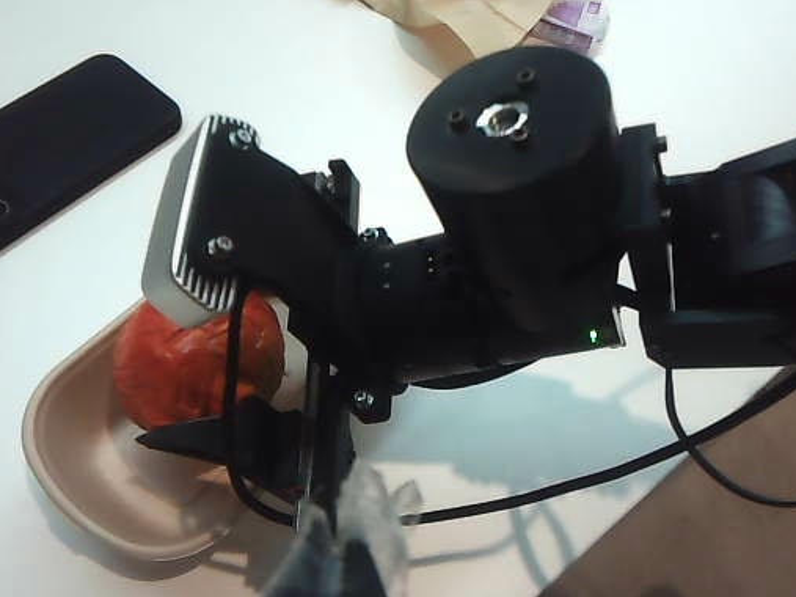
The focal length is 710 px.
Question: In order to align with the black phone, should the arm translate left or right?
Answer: left

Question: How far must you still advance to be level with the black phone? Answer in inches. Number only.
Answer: 13.5

